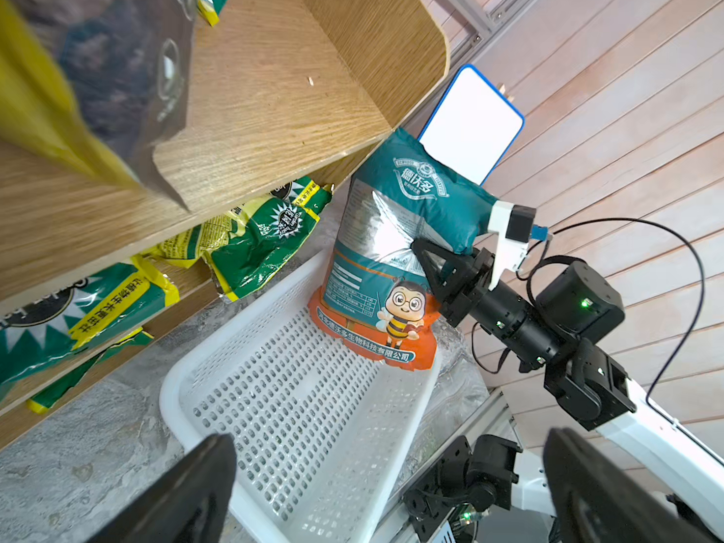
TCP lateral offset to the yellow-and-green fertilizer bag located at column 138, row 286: Left 17 centimetres
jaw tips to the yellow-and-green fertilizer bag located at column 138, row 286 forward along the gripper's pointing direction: 13 centimetres
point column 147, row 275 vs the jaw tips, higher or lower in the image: Higher
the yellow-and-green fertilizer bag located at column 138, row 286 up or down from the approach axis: Down
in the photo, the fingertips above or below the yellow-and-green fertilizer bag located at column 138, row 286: Below
